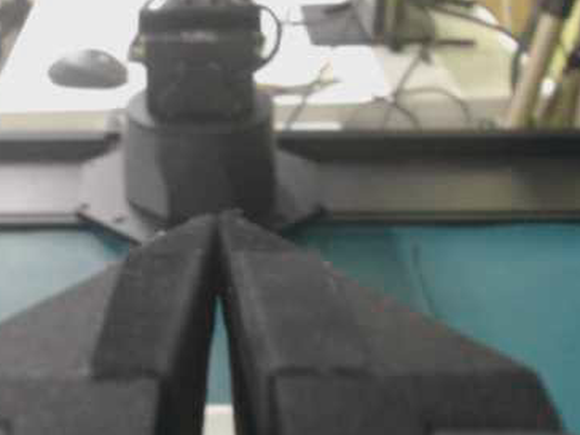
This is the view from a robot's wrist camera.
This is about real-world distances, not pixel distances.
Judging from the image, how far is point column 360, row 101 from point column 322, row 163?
0.305 metres.
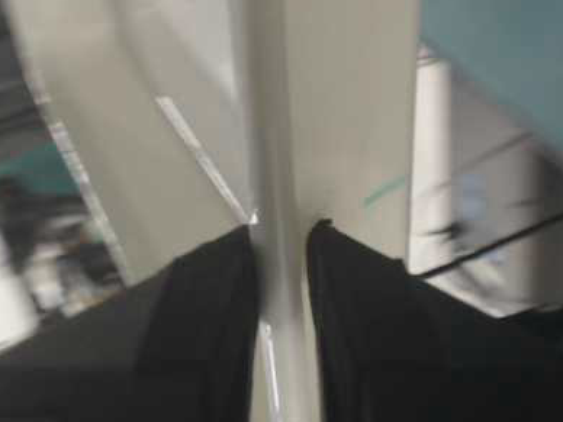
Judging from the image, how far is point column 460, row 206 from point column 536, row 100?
0.743 metres.
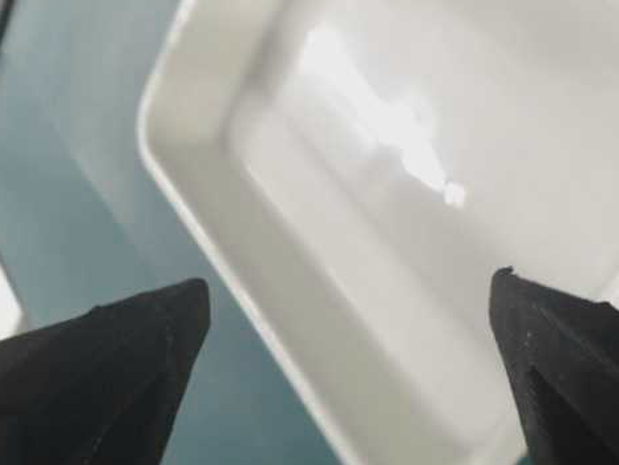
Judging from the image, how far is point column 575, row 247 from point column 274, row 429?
0.181 metres.
